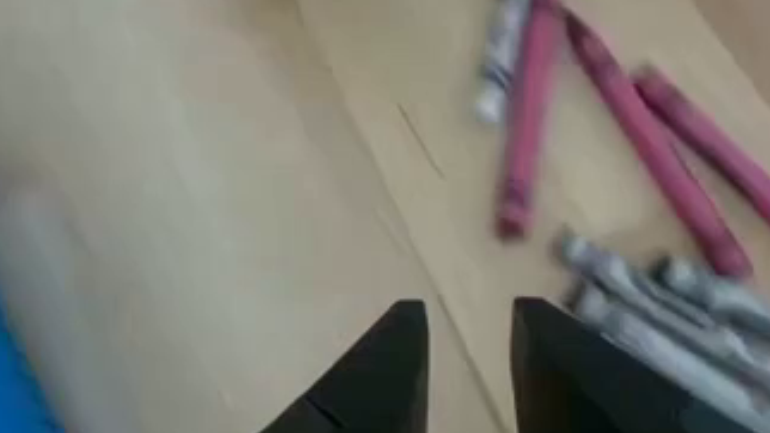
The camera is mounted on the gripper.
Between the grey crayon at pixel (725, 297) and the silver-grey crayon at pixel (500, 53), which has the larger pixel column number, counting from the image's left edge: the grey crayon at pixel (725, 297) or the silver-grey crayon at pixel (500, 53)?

the grey crayon

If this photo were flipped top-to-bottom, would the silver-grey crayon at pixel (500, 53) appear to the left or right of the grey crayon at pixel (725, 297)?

left

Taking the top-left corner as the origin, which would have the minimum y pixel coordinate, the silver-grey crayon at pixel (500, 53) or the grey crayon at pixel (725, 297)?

the silver-grey crayon

